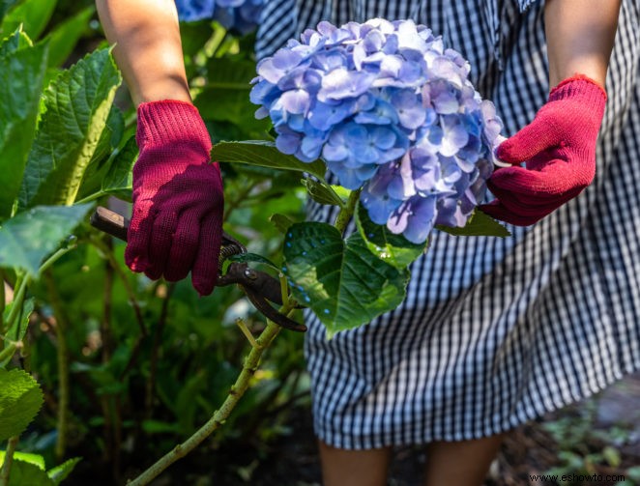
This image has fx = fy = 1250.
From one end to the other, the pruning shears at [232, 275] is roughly 7.7 inches.
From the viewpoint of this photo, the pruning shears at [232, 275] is 40.1 inches away.
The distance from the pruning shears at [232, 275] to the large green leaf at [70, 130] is 6.8 inches.
